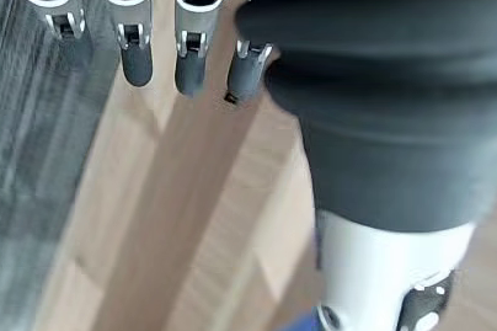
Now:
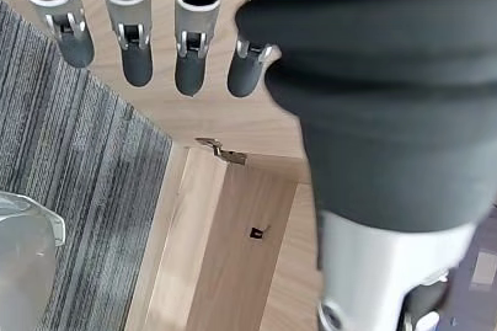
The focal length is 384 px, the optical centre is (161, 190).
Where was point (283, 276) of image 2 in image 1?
[246, 140]
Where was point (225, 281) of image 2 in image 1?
[185, 135]
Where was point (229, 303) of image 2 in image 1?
[186, 159]
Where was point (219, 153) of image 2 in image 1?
out of view
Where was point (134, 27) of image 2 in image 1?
on the gripper
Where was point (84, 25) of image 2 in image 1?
on the gripper
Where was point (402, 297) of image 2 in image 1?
on the gripper
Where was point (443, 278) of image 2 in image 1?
on the gripper
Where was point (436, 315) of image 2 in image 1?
on the gripper
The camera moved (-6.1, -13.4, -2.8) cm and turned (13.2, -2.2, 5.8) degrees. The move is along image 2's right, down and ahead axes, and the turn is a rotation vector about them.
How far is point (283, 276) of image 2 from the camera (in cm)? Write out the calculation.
Match in image 1: (246, 140)
Lens distortion: small
Corrected for the turn = (246, 140) rotated by (-13.2, 2.2, -5.8) degrees = (260, 220)
Shift in y = 220 - 276 = -56 px
Pixels from centre = 220 - 190 = 30 px
Depth = (focal length × move down - pixels from centre × move ahead) / shift = (384 × (-13.4) - 30 × (-2.8)) / (-56) = (-5145.6 - (-84)) / (-56) = -5061.6 / (-56) = 90.4 cm
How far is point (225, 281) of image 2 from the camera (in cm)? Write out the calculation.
Match in image 1: (185, 135)
Lens distortion: small
Corrected for the turn = (185, 135) rotated by (-13.2, 2.2, -5.8) degrees = (198, 221)
Shift in y = 221 - 281 = -60 px
Pixels from centre = 221 - 190 = 31 px
Depth = (focal length × move down - pixels from centre × move ahead) / shift = (384 × (-13.4) - 31 × (-2.8)) / (-60) = (-5145.6 - (-86.8)) / (-60) = -5058.8 / (-60) = 84.3 cm
